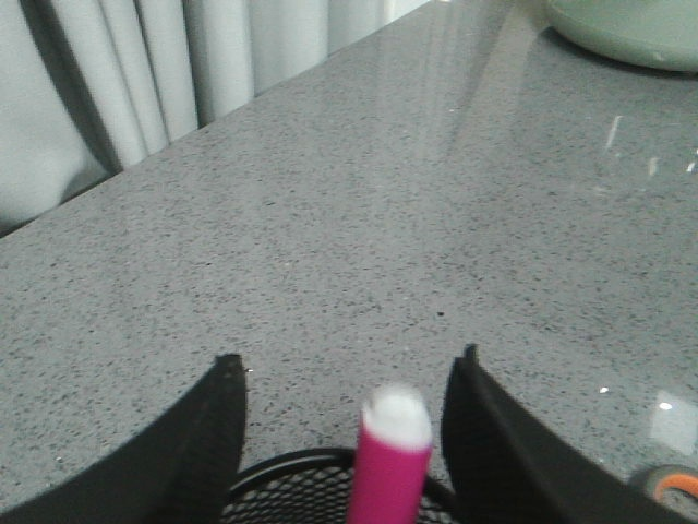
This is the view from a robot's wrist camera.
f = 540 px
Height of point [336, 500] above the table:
8.1 cm
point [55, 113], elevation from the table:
3.8 cm
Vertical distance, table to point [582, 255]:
0.0 cm
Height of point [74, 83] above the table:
5.2 cm
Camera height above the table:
22.7 cm
